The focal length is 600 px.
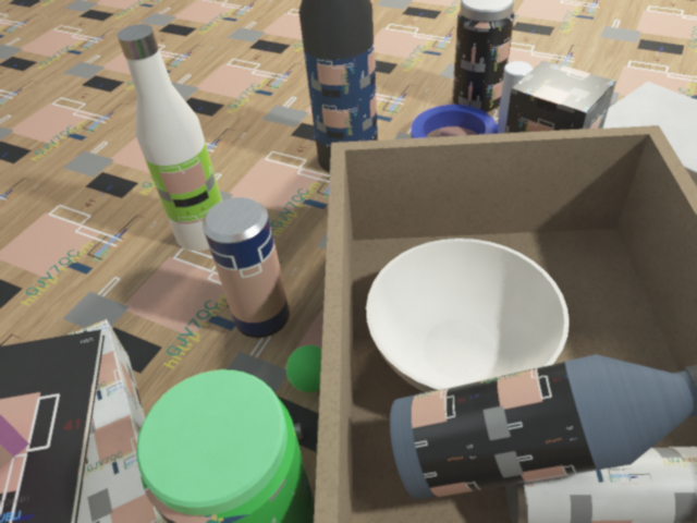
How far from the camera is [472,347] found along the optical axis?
20.85 inches

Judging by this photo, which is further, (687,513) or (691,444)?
(691,444)

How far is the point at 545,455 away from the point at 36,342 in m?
0.399

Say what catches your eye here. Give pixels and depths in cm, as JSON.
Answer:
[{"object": "bottle", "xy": [170, 140], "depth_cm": 54.8}, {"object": "jar", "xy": [481, 51], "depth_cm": 72.3}, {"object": "ball", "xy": [305, 368], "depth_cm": 49.1}, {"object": "can", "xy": [247, 266], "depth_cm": 48.6}]

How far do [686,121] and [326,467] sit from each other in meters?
0.586

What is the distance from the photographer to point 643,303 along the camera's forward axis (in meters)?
0.554

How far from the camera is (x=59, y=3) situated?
3.745 ft

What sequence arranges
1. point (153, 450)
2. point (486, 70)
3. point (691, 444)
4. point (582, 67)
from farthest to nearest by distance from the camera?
point (582, 67) → point (486, 70) → point (691, 444) → point (153, 450)

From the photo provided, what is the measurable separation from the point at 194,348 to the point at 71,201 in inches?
11.63

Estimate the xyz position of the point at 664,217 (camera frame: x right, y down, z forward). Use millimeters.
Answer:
(272, -38, 516)

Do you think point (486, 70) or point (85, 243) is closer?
point (85, 243)

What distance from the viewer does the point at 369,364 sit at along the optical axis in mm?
529

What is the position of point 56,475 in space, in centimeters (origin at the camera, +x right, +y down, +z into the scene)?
(-20.0, 14.6, 41.0)

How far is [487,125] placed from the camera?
729 millimetres

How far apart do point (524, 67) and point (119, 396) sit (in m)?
0.554

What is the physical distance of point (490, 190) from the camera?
0.587m

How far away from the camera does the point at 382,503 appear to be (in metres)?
0.444

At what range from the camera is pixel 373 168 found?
0.569m
